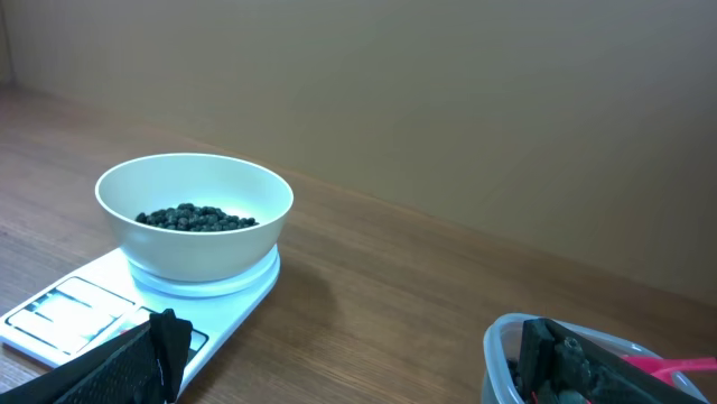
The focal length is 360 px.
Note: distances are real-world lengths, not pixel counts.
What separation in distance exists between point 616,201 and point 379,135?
37.2 cm

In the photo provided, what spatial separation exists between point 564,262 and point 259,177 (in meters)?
0.484

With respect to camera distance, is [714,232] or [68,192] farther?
[714,232]

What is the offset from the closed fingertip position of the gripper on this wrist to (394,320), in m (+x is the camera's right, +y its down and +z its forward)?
(0.042, 0.089, 0.283)

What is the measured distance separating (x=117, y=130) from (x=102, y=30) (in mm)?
202

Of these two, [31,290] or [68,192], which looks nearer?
[31,290]

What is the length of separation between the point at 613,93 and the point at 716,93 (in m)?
0.111

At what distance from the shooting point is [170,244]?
0.878 ft

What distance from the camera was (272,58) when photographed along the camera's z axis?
617 millimetres

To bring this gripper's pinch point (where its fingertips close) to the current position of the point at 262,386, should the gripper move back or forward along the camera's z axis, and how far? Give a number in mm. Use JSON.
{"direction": "forward", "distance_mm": 186}

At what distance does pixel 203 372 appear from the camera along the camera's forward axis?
0.281 metres

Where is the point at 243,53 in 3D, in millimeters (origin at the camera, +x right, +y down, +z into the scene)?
(-193, -257, 628)

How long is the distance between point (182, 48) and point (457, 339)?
664 mm

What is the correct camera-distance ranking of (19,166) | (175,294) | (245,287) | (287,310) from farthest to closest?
(19,166), (287,310), (245,287), (175,294)

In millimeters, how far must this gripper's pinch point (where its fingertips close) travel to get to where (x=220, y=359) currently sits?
246

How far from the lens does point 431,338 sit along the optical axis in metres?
0.366

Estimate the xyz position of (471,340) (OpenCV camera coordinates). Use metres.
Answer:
(0.120, 0.144, 0.374)

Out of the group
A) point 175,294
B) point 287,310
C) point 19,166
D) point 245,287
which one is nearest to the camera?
point 175,294

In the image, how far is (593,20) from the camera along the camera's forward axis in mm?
466

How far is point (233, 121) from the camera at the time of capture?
685 mm

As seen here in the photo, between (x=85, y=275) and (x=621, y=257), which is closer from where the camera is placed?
(x=85, y=275)

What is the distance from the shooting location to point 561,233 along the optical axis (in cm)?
57.5

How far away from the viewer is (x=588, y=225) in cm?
55.8

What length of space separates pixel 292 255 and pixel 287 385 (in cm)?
17.9

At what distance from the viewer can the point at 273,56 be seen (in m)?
0.615

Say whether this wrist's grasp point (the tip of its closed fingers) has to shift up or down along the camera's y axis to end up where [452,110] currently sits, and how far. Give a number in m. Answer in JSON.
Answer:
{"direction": "up", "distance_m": 0.174}

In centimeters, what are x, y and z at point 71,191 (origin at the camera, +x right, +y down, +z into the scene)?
(-36.9, -1.3, 46.7)
